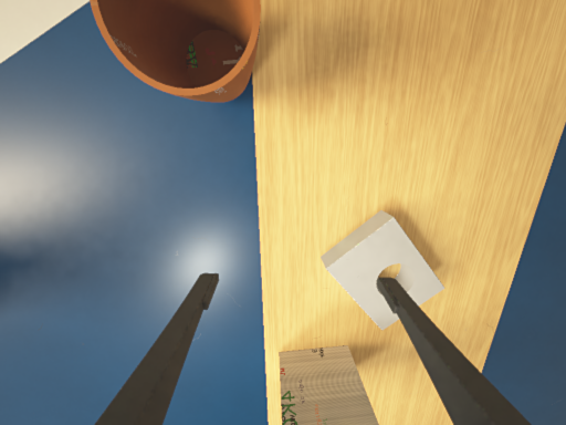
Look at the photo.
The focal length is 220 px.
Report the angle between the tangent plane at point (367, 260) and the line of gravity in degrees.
90 degrees

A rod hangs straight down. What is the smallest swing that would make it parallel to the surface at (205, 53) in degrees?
90 degrees

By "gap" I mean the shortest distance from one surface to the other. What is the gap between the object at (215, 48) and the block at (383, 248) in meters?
0.140 meters

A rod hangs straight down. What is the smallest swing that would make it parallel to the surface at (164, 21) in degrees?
9 degrees

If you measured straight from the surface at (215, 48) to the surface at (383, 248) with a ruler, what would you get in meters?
0.195 meters

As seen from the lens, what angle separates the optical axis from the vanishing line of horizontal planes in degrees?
73 degrees

